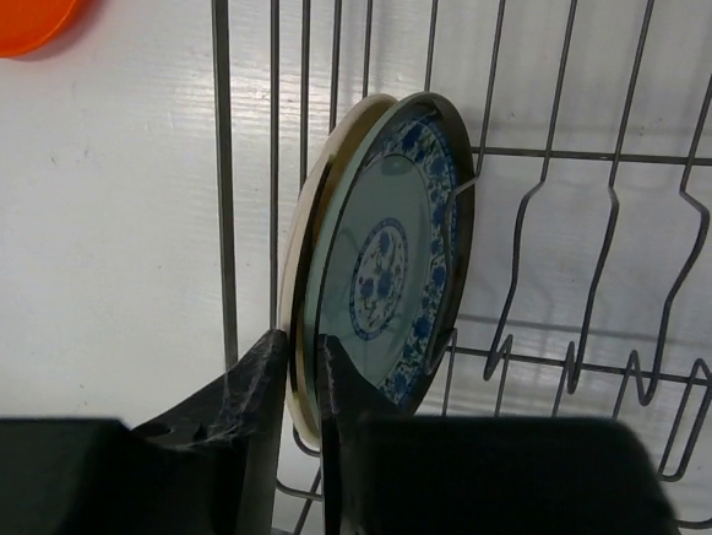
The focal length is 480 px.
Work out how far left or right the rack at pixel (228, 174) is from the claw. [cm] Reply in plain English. Best guess: 5.1 cm to the left.
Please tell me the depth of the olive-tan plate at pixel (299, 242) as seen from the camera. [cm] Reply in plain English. Estimated at 14.4 cm.
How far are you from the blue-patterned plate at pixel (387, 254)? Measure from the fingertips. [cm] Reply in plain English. 6.9 cm in a straight line.
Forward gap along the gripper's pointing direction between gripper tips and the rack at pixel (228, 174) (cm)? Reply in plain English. Around 15.6 cm to go.
